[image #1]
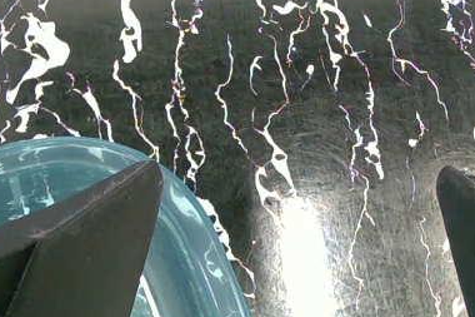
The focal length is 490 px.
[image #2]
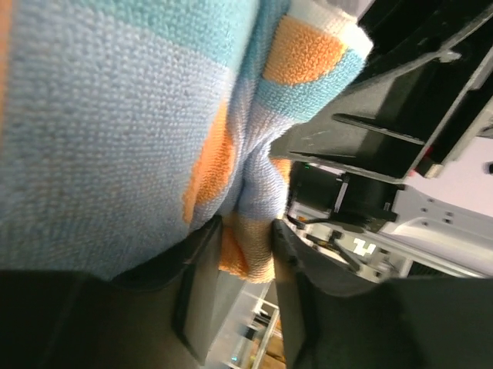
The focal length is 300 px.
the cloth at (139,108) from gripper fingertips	9 cm.
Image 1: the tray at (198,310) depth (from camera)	30 cm.
